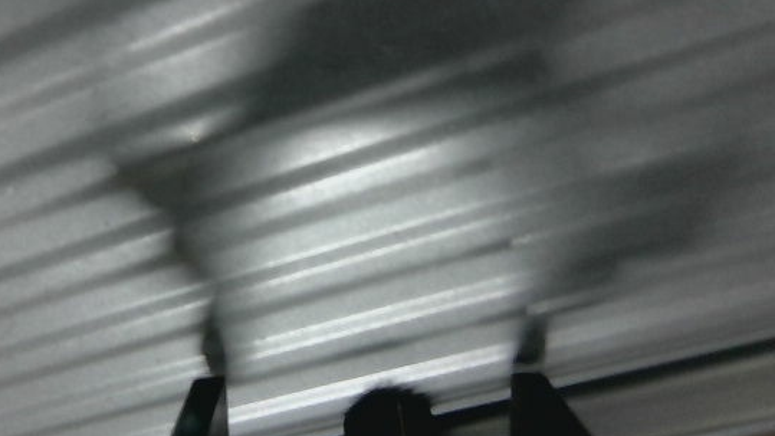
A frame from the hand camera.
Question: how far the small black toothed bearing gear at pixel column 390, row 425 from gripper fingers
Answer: 0.4 in

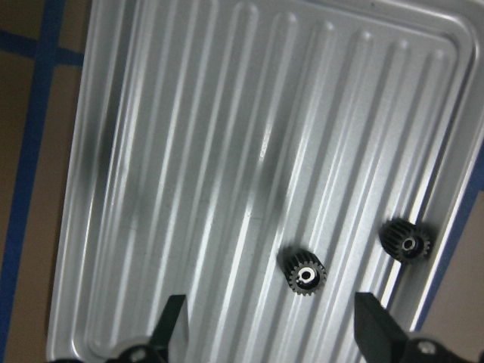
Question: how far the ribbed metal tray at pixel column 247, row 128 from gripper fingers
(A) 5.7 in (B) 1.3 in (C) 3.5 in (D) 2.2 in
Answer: (C)

